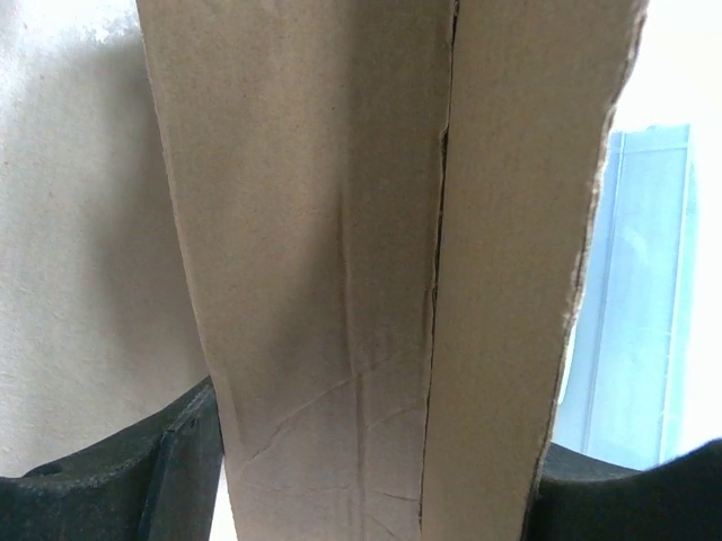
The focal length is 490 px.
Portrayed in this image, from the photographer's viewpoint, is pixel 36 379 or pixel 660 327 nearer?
pixel 36 379

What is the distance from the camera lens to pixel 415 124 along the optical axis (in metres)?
0.081

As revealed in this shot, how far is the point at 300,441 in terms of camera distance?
112 millimetres

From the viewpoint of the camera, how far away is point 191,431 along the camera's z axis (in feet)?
0.304

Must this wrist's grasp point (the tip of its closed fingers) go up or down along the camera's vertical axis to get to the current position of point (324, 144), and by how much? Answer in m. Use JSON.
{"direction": "up", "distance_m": 0.050}

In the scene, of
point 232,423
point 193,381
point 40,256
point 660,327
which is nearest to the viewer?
point 232,423

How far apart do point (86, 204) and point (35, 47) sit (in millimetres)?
66

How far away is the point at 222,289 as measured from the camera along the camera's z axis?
0.317 ft

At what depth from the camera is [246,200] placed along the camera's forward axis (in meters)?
0.088

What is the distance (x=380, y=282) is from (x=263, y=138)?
1.33 inches

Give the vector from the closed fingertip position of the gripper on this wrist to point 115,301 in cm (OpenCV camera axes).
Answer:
(-10.4, -1.4, 7.5)

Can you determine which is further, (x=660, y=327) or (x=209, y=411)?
(x=660, y=327)

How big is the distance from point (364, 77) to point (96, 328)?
0.192 metres

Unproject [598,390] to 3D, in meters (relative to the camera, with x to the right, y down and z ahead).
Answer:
(0.168, 0.085, 0.356)

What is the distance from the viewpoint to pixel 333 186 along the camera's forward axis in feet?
0.282

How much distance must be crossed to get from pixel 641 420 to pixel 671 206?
6.14 inches

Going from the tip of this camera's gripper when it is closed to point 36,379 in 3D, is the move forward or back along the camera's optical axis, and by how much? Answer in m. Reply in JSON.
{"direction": "forward", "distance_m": 0.049}

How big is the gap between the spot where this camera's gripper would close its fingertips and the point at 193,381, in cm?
14.1

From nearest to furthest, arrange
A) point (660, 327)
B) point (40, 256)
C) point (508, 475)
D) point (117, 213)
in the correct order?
1. point (508, 475)
2. point (40, 256)
3. point (117, 213)
4. point (660, 327)

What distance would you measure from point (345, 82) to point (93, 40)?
190mm

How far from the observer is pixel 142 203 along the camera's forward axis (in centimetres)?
23.2

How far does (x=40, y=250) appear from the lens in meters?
0.196

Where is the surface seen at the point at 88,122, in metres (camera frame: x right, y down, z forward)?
(-0.121, -0.066, 0.210)

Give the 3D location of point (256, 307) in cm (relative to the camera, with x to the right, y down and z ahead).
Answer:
(-2.1, 0.7, 9.8)

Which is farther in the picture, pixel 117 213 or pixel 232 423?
pixel 117 213

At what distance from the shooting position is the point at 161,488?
0.076m
